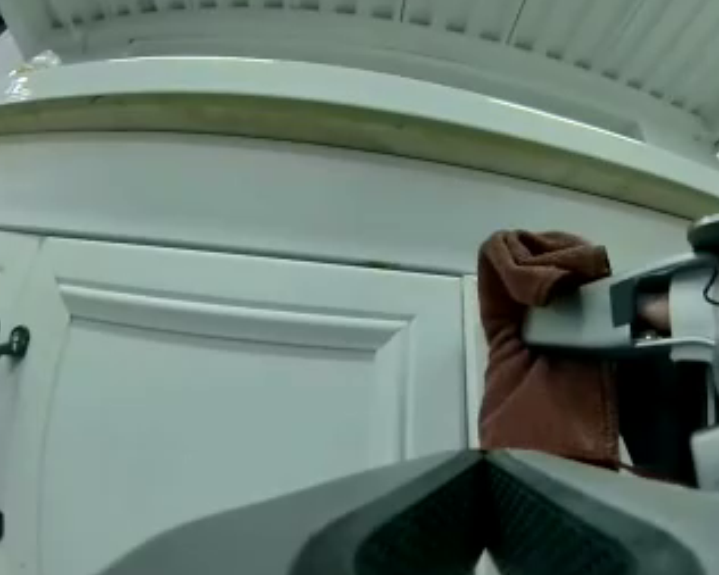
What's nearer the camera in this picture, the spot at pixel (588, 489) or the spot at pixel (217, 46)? It's the spot at pixel (588, 489).
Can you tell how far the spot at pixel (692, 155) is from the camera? That's 155.1 cm.
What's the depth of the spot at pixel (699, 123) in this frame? That's 162.6 cm.
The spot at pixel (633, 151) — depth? I'd say 21.9 cm.
